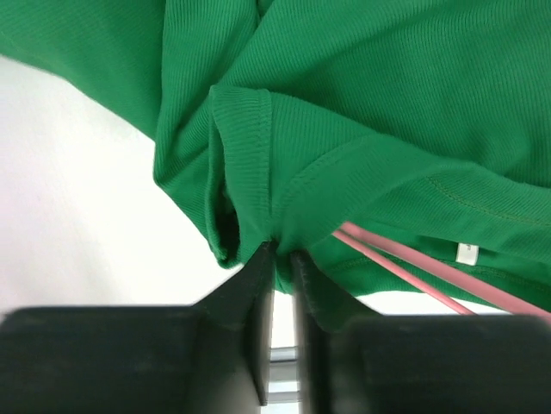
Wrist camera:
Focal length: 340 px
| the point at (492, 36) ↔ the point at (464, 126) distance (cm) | 4 |
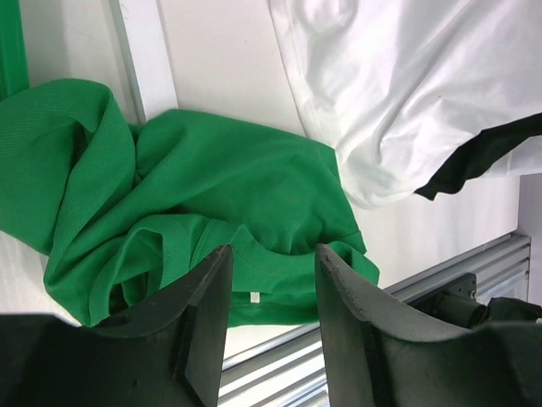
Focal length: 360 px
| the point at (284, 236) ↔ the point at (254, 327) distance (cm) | 11 |
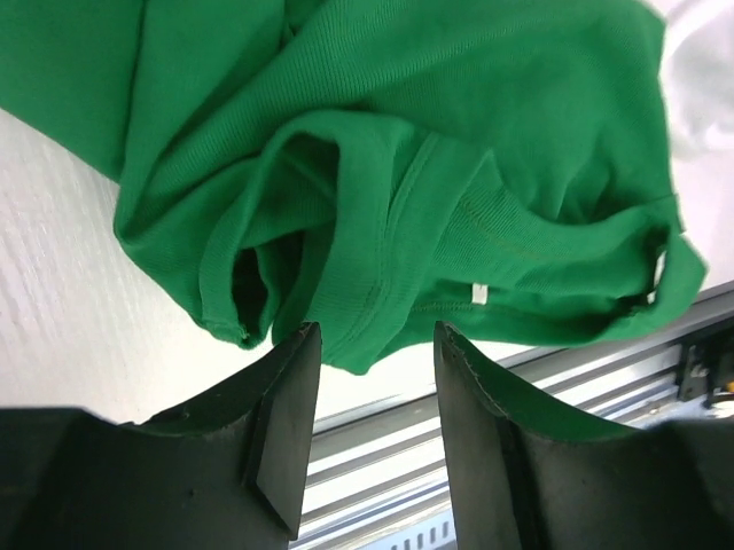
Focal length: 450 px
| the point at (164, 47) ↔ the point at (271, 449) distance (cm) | 13 |
